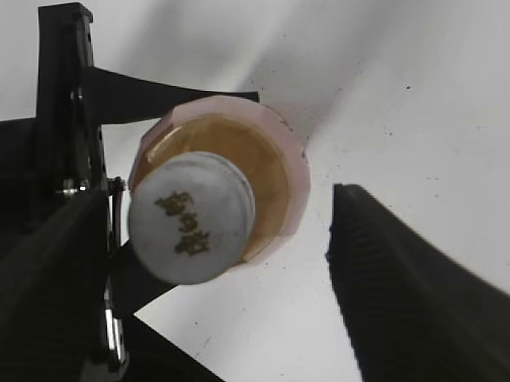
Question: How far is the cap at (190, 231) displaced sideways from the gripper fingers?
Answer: Left 0.3 inches

